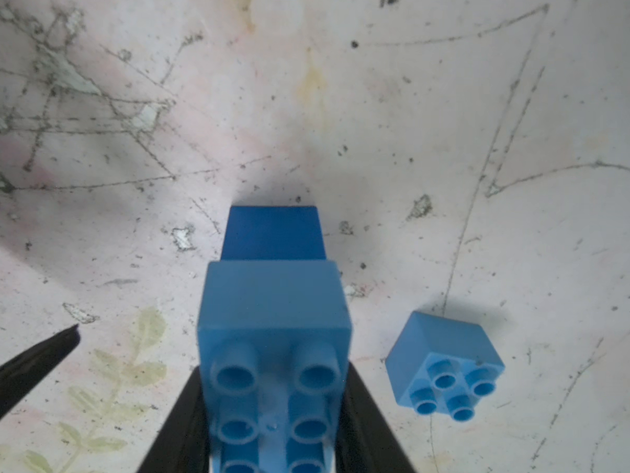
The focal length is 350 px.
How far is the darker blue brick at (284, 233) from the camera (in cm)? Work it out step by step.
Actual size ≈ 3.1 cm
Endpoints: (225, 233), (321, 233)
Size in pixels = 321 − 225 = 96 px
Depth = focal length × actual size ÷ size in pixels = 350 × 3.1 ÷ 96 = 11.3 cm
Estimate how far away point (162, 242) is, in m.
0.136
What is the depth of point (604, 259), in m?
0.136
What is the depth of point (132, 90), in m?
0.111
